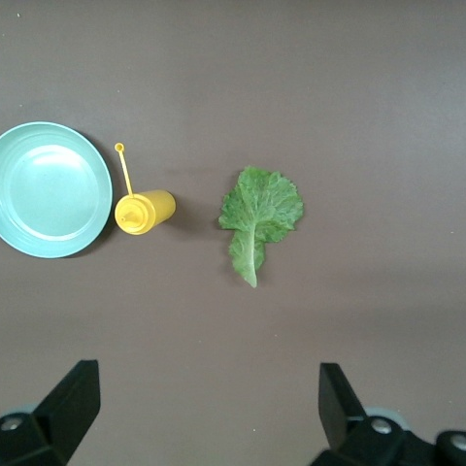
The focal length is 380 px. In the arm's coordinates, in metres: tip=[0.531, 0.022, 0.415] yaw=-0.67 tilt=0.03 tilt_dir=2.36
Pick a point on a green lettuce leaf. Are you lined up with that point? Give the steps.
Green lettuce leaf: pixel (264, 208)
Where the gripper would land: (234, 244)
Offset right in the picture ≈ 0.045 m
Offset up in the picture ≈ 0.053 m
Picture right, in the arm's axes = (cos(yaw), sin(yaw)) = (cos(-0.67), sin(-0.67)) = (0.784, -0.621)
Picture up, in the arm's axes = (-sin(yaw), cos(yaw)) = (0.621, 0.784)
Move = offset right * picture right + offset up * picture up = 0.045 * (0.784, -0.621) + 0.053 * (0.621, 0.784) = (0.068, 0.014) m
New position = tip + move = (0.531, 0.022) + (0.068, 0.014) = (0.599, 0.036) m
Distance to move = sqrt(0.068^2 + 0.014^2) = 0.069 m
Lined up (within 0.02 m)? 0.069 >= 0.02, so no
